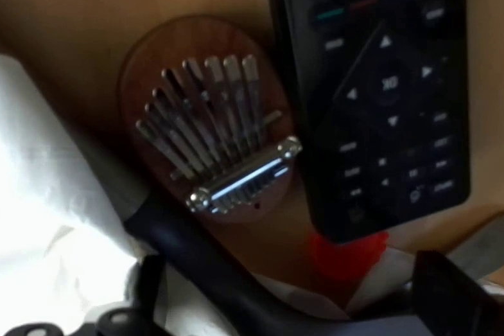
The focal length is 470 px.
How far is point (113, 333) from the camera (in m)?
0.109
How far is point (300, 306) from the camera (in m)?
0.195
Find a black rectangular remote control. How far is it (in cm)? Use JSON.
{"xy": [370, 30], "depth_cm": 13.8}
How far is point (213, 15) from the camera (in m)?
0.151
